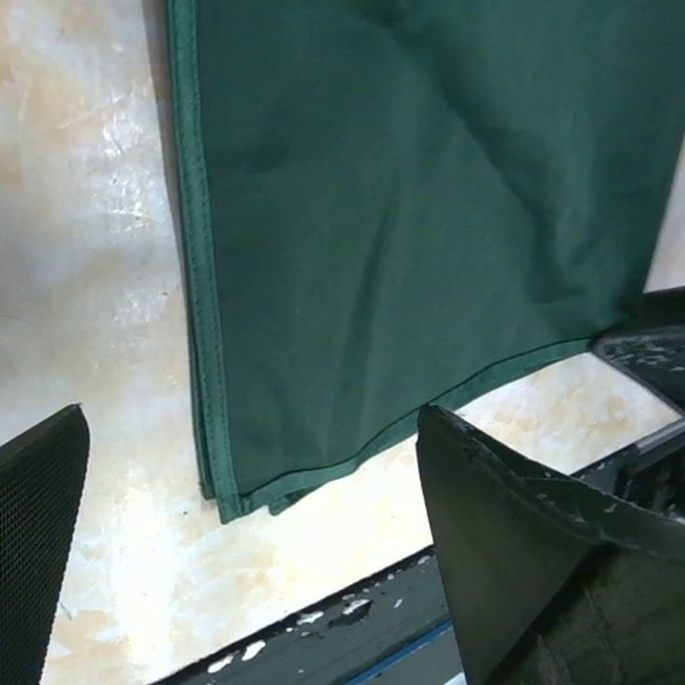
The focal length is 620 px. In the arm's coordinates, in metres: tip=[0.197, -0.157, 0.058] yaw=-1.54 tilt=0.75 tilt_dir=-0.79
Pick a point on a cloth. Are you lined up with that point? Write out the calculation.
Cloth: pixel (430, 143)
Spot straight below the gripper: (161, 354)
Error right in the picture ≈ 0.106 m
Error up in the picture ≈ 0.058 m
Picture right, in the arm's axes = (cos(yaw), sin(yaw)) = (cos(-1.54), sin(-1.54)) = (0.031, -1.000)
Picture up, in the arm's axes = (-sin(yaw), cos(yaw)) = (1.000, 0.031)
Move = error right × picture right + error up × picture up = 0.106 × (0.031, -1.000) + 0.058 × (1.000, 0.031) = (0.061, -0.104) m
Goal = tip + move = (0.197, -0.157) + (0.061, -0.104) = (0.258, -0.261) m
Length of the move = √(0.061² + (-0.104)²) = 0.121 m
Lined up (within 0.02 m)? 0.121 ≥ 0.02, so no
